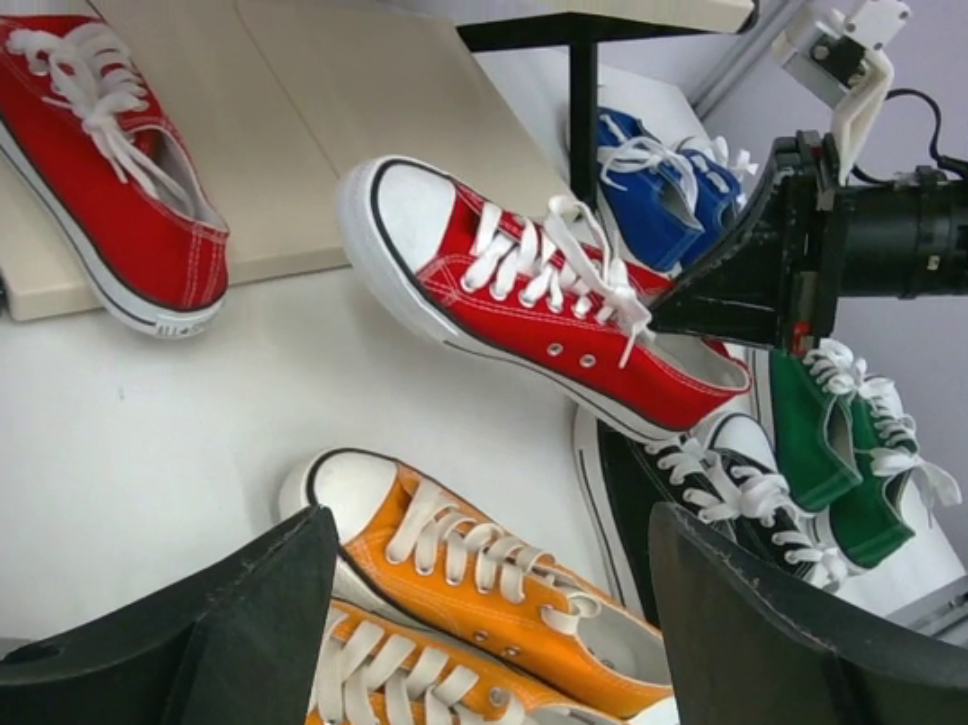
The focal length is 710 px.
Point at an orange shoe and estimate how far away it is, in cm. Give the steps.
Pixel: (427, 562)
Edges: (454, 635), (506, 531)
Size in pixels = sqrt((506 - 454)**2 + (635 - 531)**2) = 116 px
True size ~ 6.2 cm
Depth = focal length * true size / size in pixels = 710 * 6.2 / 116 = 37.9 cm
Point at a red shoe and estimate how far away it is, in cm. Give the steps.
Pixel: (54, 85)
Edges: (38, 194), (166, 118)
Size in pixels = sqrt((166 - 38)**2 + (194 - 118)**2) = 149 px
True size ~ 7.8 cm
Depth = focal length * true size / size in pixels = 710 * 7.8 / 149 = 37.2 cm
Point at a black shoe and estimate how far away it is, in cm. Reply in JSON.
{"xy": [718, 468], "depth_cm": 46.1}
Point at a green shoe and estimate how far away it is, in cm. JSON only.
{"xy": [803, 394], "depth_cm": 63.7}
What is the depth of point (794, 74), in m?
0.32
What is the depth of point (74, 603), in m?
0.33
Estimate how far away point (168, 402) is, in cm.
39.3
